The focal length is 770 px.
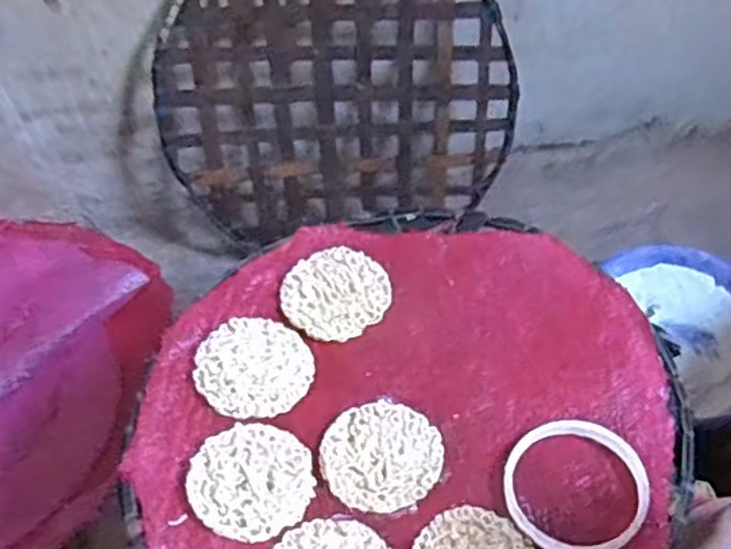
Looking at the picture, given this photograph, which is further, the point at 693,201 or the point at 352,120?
the point at 693,201

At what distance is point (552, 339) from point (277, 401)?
0.20 m

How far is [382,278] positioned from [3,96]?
16.56 inches

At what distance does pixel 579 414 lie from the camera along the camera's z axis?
0.49 meters

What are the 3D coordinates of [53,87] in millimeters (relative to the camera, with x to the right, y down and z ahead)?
(-282, -168, 758)

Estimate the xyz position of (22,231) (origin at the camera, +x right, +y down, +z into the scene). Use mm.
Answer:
(-354, -41, 852)

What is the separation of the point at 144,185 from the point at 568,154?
49.0 cm

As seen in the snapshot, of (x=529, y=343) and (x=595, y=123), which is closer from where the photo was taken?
(x=529, y=343)

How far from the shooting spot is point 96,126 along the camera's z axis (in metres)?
0.80

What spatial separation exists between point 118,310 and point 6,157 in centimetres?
18.0

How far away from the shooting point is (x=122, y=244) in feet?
2.90

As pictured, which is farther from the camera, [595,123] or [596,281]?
[595,123]

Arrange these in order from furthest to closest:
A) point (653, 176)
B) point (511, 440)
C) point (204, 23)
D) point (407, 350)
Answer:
point (653, 176) > point (204, 23) > point (407, 350) > point (511, 440)

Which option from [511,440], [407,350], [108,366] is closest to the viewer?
[511,440]

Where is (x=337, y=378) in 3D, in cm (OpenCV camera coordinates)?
(-1.8, 7.2, 52.6)

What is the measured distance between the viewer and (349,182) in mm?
817

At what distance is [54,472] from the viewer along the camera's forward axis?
75.2 centimetres

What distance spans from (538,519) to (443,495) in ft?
0.20

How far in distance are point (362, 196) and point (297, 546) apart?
45.3cm

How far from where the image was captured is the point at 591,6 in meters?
0.78

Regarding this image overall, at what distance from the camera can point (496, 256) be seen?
0.58 meters

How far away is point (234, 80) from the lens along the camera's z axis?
75.0 centimetres

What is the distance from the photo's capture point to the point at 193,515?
469mm
